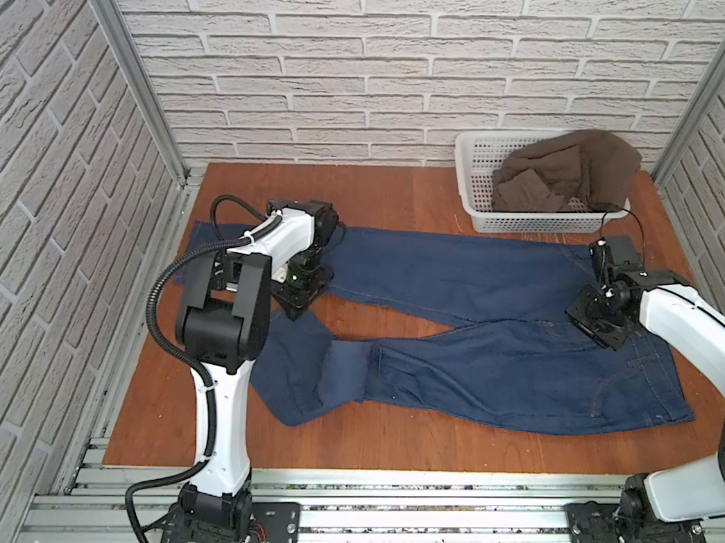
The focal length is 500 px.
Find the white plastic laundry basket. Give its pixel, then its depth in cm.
(479, 154), 123.1 cm
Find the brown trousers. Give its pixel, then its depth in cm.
(580, 170), 113.0 cm
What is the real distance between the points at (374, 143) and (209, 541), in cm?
85.3
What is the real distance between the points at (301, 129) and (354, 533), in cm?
83.6
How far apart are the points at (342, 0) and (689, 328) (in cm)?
79.0
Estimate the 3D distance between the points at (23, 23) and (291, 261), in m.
0.524
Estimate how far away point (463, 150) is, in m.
1.179
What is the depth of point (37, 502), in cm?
78.0
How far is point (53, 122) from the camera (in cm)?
80.9
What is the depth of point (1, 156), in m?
0.697
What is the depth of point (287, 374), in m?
0.909
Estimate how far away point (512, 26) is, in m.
1.002
